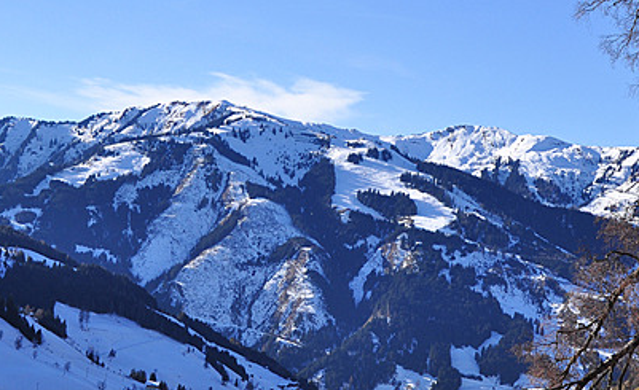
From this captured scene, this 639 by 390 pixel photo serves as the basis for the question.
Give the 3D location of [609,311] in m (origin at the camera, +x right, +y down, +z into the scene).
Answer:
(6.43, 2.57, 16.78)

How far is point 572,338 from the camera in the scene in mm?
17441

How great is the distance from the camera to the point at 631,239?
57.0ft

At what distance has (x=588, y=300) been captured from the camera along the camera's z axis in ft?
56.7

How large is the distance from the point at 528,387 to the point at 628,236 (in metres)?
4.21

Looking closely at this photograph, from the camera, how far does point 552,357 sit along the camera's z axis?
18259 millimetres

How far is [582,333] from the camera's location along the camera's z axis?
56.0ft

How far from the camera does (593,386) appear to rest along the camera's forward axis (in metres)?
16.6

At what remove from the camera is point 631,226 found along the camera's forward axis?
17.5 meters

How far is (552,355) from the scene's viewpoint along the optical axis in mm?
18937

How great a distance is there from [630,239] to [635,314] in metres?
1.71

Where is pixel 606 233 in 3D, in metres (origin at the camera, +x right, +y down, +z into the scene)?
(6.77, 0.90, 17.89)

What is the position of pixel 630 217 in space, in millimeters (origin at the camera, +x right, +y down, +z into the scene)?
(7552, 542, 18405)

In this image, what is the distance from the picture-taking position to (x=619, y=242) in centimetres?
1804
